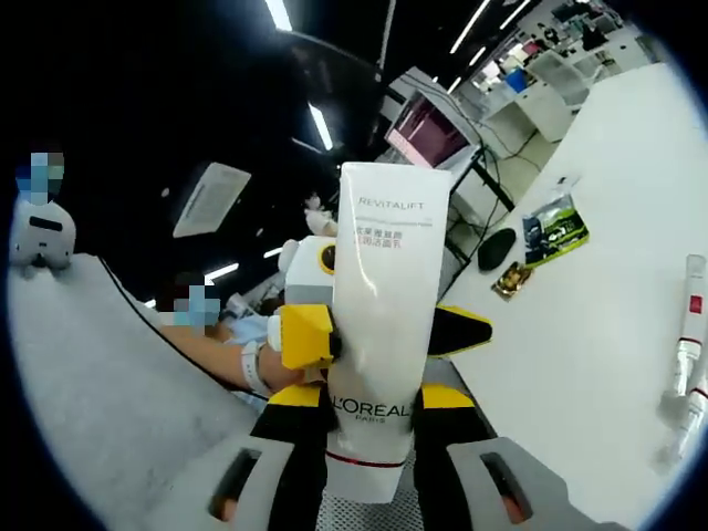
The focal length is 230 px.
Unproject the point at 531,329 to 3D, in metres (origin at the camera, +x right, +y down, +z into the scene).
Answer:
(0.188, 0.059, 0.218)

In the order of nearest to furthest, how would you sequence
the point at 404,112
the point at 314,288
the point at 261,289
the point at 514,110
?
the point at 314,288 < the point at 404,112 < the point at 514,110 < the point at 261,289

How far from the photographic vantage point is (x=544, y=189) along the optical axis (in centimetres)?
35.8

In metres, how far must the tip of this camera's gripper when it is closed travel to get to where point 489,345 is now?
0.198

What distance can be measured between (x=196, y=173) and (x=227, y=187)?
46.3 centimetres

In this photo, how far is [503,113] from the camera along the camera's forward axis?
2.251 metres

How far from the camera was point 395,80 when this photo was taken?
10.488 feet

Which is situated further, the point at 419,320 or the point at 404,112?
the point at 404,112

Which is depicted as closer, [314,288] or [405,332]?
[405,332]

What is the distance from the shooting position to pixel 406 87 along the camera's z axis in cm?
325.7

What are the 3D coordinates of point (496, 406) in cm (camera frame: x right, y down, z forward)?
(13.1, 13.2, 18.8)

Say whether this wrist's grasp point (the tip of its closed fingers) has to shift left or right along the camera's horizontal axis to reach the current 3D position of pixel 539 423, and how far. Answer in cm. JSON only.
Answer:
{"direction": "right", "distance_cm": 13.7}

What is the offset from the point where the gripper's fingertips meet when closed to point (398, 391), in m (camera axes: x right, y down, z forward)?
(0.001, -0.009, -0.040)

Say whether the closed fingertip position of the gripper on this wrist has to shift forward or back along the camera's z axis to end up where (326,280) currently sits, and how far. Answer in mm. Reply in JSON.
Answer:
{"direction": "forward", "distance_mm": 56}

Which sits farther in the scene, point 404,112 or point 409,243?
point 404,112

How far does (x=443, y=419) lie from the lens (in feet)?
0.239

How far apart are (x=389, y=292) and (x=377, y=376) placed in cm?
3.4

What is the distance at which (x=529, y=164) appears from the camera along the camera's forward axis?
2.025 metres

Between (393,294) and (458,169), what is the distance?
1.935 ft

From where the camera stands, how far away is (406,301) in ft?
0.279

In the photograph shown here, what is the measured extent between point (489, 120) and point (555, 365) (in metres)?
3.492

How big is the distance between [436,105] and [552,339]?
596 mm

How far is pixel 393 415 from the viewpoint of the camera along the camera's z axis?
88 mm

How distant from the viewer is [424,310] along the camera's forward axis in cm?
8.6

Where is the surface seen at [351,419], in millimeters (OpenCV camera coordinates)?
(-7, 61, 88)

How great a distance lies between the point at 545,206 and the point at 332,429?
1.508ft

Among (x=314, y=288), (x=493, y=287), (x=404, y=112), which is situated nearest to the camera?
(x=314, y=288)
